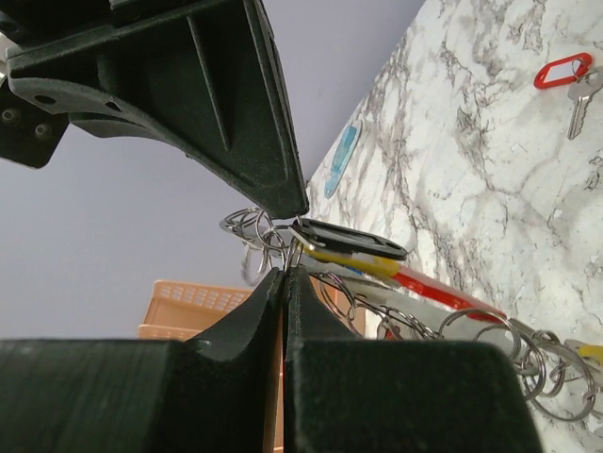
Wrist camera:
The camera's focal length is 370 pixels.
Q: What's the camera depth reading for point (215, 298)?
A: 66.9 cm
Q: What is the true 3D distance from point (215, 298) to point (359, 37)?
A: 55.1 cm
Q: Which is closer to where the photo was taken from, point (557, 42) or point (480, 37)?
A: point (557, 42)
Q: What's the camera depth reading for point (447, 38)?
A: 48.6 cm
